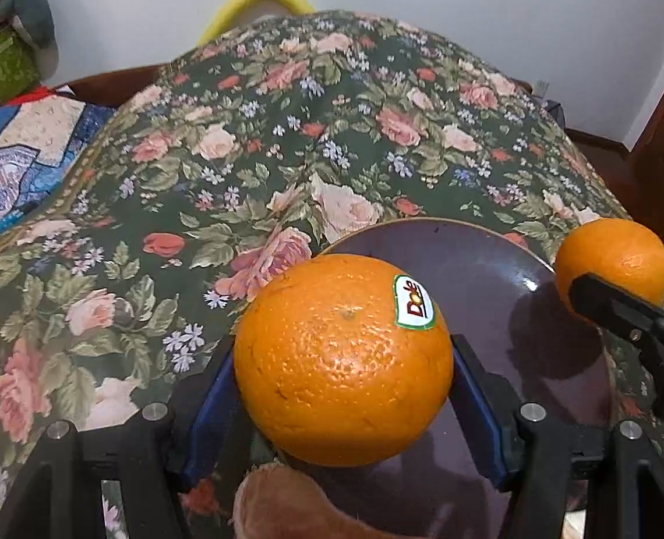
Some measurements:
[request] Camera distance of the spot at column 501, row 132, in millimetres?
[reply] Depth: 356 mm.
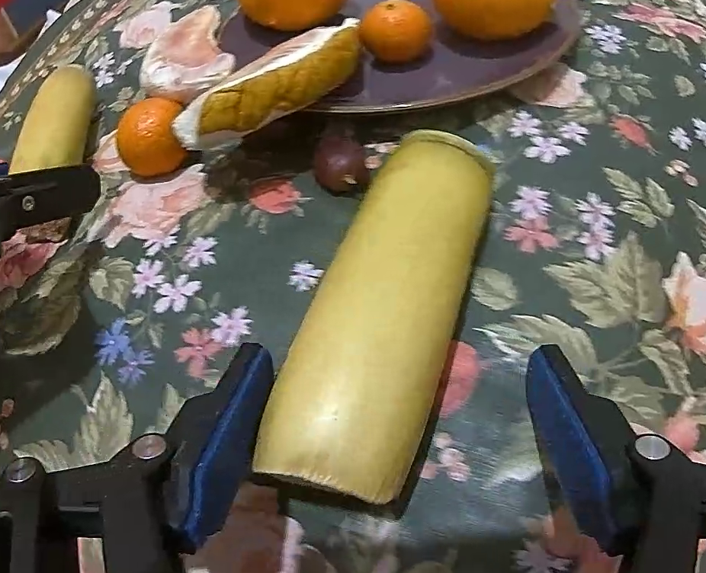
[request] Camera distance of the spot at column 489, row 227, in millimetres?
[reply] Depth: 147 mm.
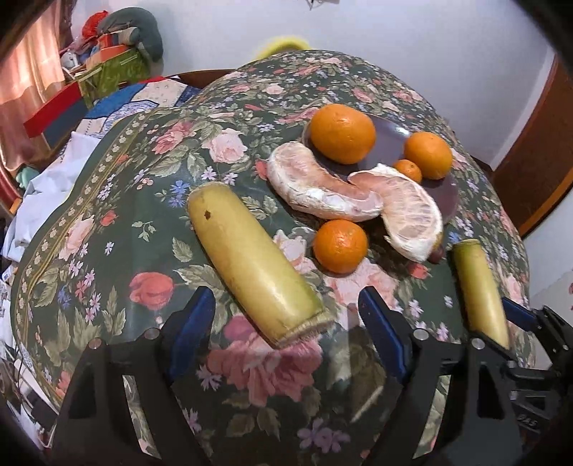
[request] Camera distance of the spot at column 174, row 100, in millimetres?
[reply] Depth: 630 mm.
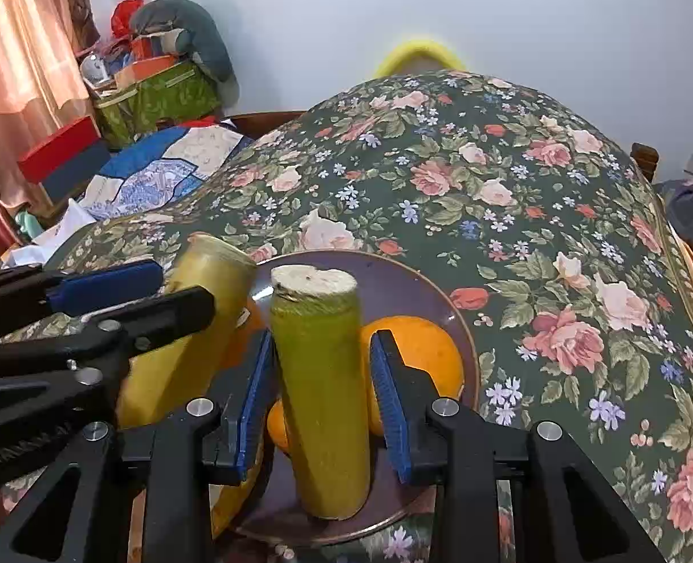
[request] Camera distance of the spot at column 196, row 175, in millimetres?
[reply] Depth: 799 mm.
